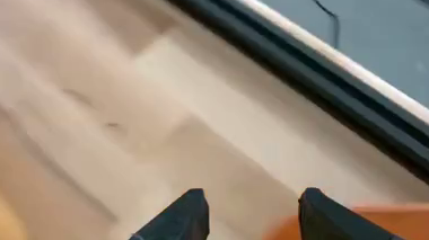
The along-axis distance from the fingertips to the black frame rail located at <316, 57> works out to 4.8 in.
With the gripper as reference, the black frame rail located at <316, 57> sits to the right.
